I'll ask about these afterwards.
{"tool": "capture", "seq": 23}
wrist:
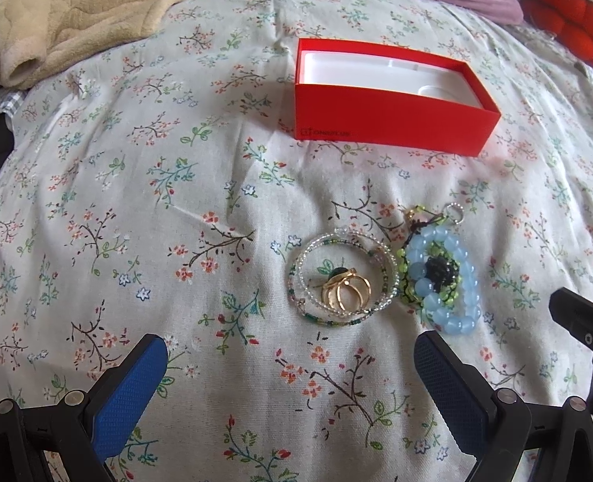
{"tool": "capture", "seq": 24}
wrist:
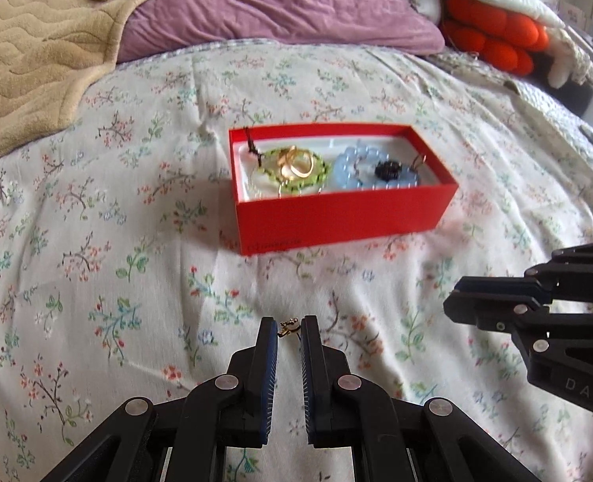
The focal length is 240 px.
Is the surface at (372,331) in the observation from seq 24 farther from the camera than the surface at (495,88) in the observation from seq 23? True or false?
False.

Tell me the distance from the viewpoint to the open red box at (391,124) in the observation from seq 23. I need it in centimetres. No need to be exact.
Approx. 22cm.

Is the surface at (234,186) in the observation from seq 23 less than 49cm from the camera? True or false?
True.

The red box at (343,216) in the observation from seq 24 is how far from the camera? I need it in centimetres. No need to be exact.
Approx. 21cm.

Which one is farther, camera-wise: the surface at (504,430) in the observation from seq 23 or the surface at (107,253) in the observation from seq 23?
The surface at (107,253) in the observation from seq 23.

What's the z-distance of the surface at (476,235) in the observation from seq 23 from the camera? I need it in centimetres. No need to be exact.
Approx. 19cm.

